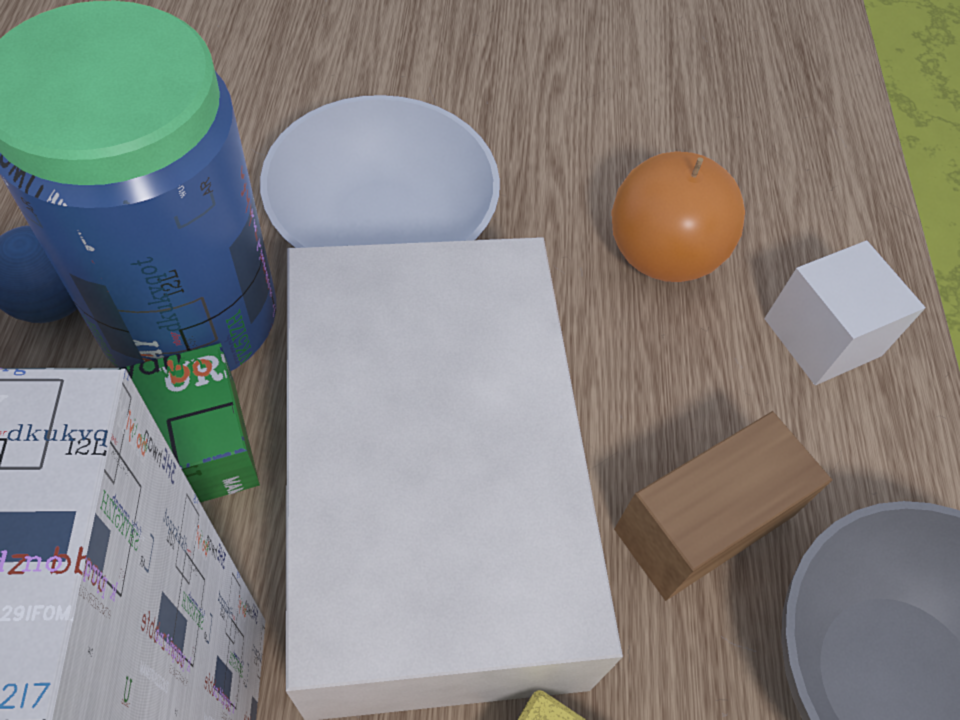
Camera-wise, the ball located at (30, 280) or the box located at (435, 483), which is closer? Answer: The box.
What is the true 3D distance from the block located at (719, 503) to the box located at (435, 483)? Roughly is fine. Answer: 0.11 m.
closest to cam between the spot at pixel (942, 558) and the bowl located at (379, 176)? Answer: The spot at pixel (942, 558).
